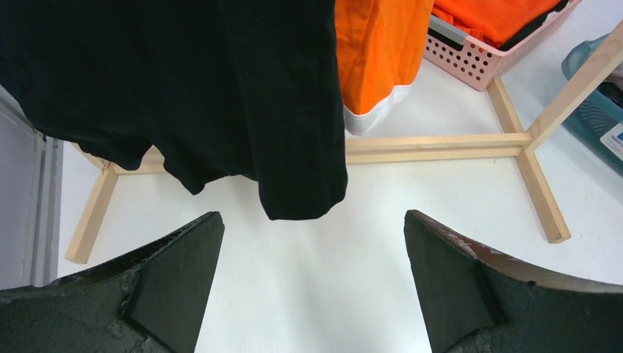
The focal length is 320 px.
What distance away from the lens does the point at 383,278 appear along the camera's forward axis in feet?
1.233

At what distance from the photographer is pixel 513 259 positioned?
87mm

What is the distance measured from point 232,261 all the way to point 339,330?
151 mm

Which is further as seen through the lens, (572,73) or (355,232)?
(572,73)

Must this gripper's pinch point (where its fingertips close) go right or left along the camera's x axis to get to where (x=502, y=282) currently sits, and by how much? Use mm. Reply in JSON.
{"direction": "right", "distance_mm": 44}

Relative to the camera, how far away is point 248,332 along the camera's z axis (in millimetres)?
350

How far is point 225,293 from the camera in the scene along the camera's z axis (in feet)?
1.220

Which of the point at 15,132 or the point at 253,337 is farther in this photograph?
the point at 15,132

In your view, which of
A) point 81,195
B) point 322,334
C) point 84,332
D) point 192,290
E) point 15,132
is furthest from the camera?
point 15,132

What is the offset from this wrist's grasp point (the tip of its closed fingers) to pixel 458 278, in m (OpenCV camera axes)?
(0.043, 0.011, -0.057)

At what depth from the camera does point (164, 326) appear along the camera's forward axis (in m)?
0.092

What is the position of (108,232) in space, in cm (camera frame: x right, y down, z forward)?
(-27.4, 7.2, 41.5)

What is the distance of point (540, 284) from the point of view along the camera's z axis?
0.065 m

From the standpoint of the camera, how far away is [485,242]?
1.295 feet

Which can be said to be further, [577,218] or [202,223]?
[577,218]

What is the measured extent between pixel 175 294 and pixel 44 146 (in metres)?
0.600

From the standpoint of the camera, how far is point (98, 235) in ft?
1.354

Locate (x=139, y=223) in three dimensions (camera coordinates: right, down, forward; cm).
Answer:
(-23.5, 6.2, 41.9)

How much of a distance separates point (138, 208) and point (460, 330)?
0.443 m

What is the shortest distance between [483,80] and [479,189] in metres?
0.194

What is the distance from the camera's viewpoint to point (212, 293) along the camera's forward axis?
372 millimetres

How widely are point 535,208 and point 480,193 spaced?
0.070 metres

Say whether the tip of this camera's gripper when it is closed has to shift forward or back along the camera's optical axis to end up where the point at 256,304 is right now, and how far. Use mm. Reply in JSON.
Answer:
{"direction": "forward", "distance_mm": 215}

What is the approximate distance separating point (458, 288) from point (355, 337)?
28.9 centimetres

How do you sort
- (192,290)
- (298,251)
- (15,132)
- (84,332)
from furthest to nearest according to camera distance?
1. (15,132)
2. (298,251)
3. (192,290)
4. (84,332)

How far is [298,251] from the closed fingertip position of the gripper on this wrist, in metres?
0.258

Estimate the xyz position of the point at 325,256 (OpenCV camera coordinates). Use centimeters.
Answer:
(1.1, 9.7, 39.1)
